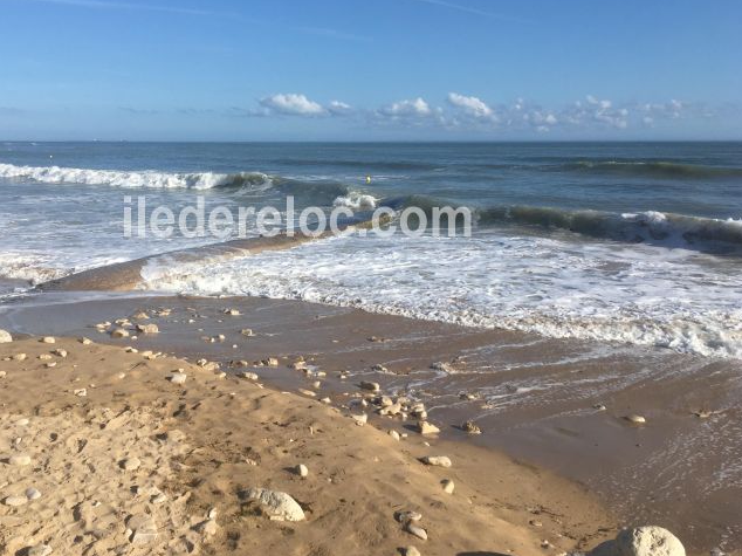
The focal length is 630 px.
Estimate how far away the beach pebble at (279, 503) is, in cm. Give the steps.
Edges: (247, 500), (304, 510)
Actual size ≈ 31.4 cm
Size in the image = √((304 − 247)² + (510 − 500)²) = 58 px
Depth = focal length × actual size / size in the image = 630 × 31.4 / 58 = 341.1 cm
